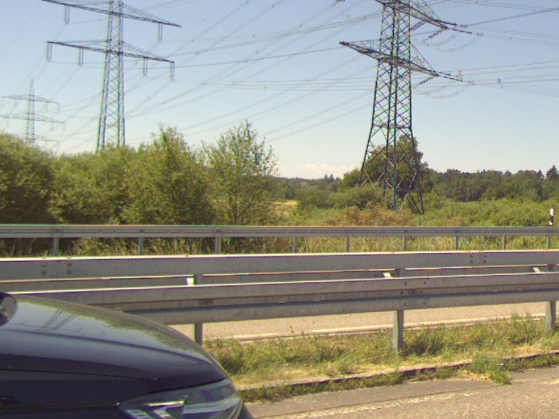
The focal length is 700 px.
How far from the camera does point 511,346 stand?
6598mm

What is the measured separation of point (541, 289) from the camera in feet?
23.6

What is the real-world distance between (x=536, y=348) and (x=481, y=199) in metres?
50.7

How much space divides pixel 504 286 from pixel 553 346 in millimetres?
877

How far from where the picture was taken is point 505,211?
46.5 m

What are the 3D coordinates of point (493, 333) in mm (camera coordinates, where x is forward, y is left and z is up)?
(7292, -2373, -1301)

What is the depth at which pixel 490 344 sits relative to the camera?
6664 mm

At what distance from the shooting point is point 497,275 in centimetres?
701

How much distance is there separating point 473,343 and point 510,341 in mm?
424

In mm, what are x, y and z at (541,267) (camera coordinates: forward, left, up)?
(7727, -3106, -654)

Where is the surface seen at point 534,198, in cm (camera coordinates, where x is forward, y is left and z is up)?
(5131, -2004, 76)

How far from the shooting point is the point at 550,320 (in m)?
7.68

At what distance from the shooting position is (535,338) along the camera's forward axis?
674 centimetres

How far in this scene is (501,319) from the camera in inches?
325

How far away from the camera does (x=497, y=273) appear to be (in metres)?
7.03
